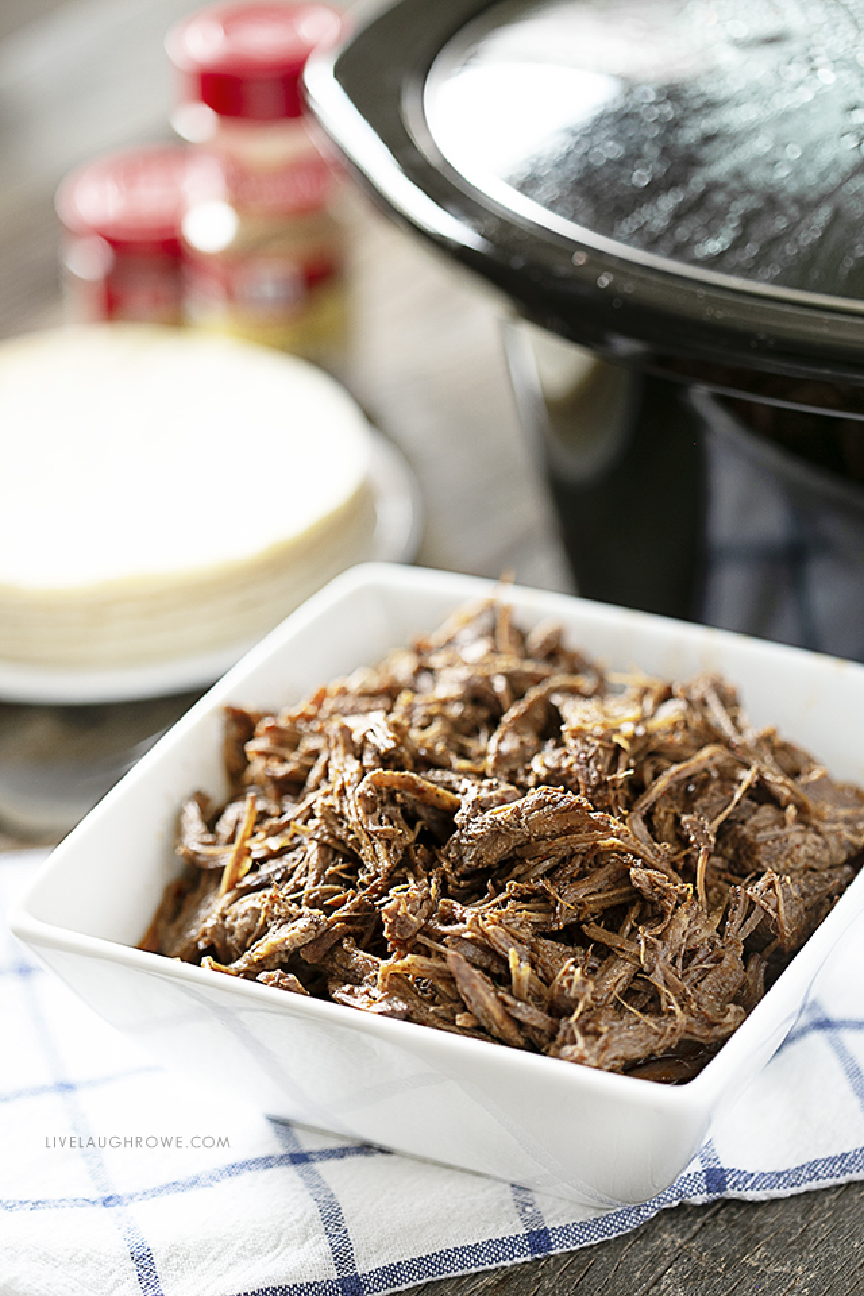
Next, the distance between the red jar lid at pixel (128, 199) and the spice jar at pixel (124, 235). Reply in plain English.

Between the red jar lid at pixel (128, 199) and the spice jar at pixel (124, 235), the distance is 2.3 centimetres.

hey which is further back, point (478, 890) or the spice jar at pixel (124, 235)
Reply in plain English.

Of point (478, 890) and the spice jar at pixel (124, 235), the one farther from the camera is the spice jar at pixel (124, 235).

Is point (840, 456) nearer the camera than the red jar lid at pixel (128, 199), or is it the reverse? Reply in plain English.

Comparing point (840, 456) with the red jar lid at pixel (128, 199), the nearer to the camera is point (840, 456).

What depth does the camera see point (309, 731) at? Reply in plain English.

Along the camera's viewing axis, point (309, 731) is 63.1 centimetres out.

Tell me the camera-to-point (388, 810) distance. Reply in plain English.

In camera coordinates, point (388, 810) has a depth of 59.2 centimetres.

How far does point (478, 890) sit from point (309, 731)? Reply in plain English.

Going straight from point (309, 731) to point (478, 890) covers 7.6 centimetres.

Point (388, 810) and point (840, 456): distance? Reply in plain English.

Taking depth into account, point (388, 810) and point (840, 456) are 16.7 centimetres apart.

